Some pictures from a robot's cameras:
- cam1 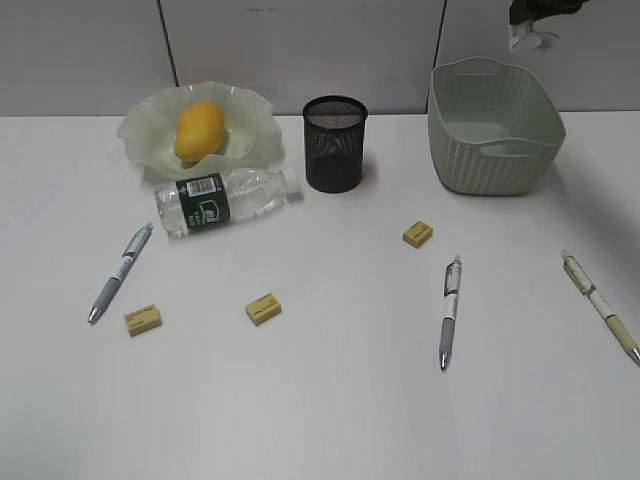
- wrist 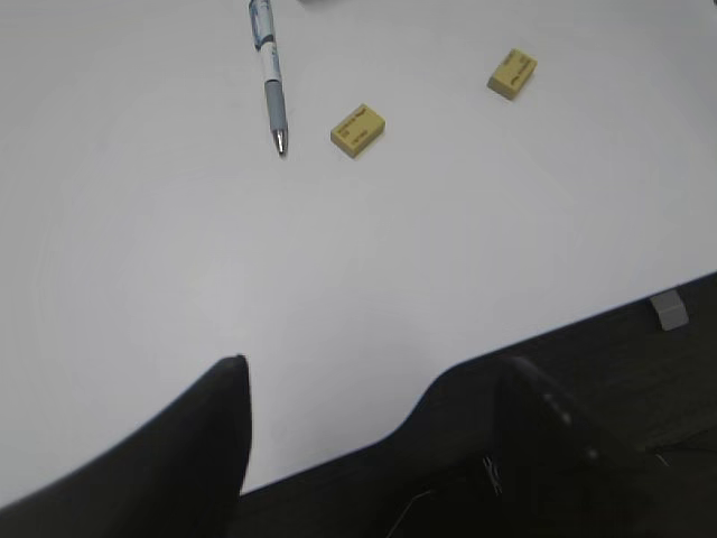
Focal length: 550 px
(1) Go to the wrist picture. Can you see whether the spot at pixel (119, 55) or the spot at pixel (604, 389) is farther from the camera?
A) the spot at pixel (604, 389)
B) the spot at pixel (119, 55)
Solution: A)
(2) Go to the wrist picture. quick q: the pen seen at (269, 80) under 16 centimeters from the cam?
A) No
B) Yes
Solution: A)
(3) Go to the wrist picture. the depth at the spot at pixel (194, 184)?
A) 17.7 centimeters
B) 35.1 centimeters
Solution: B)
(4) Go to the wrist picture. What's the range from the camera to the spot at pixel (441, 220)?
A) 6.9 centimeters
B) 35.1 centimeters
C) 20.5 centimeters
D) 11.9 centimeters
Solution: B)
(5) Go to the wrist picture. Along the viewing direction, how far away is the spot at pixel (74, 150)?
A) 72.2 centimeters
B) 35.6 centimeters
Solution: B)
